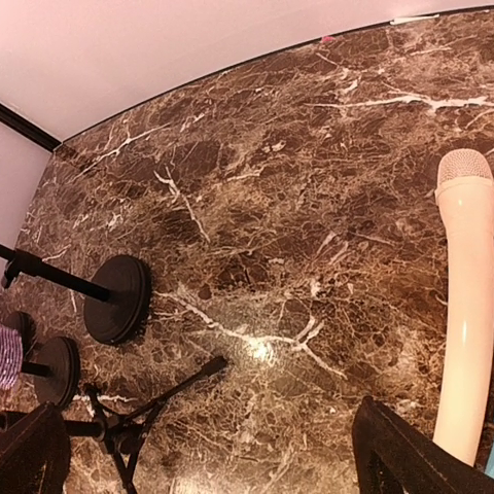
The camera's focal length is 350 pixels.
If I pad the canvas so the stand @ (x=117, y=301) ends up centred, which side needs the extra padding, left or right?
left
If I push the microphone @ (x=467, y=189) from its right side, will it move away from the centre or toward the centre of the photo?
toward the centre
